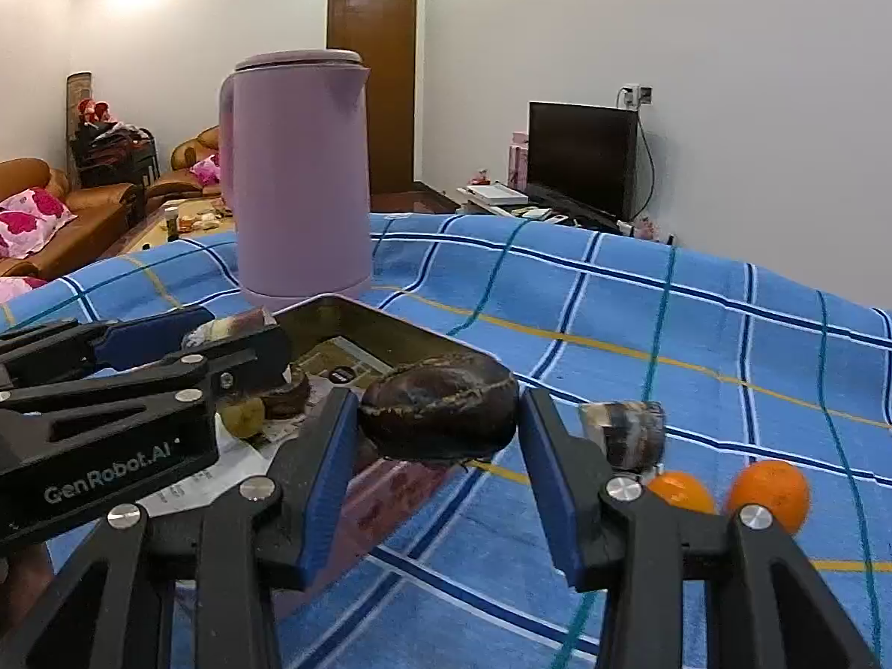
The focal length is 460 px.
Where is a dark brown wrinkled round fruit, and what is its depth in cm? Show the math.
Position in the image: (436, 409)
Edges: (358, 417), (517, 401)
Size in the image = sqrt((517 - 358)^2 + (417 - 401)^2) = 160 px
Real size: about 3.9 cm
Distance from the camera = focal length * real size / size in the image = 460 * 3.9 / 160 = 11.2 cm
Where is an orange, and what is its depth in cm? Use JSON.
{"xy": [678, 487], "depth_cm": 17.3}
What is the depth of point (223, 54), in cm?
359.7
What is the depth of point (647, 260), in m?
0.39
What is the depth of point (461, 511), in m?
0.20
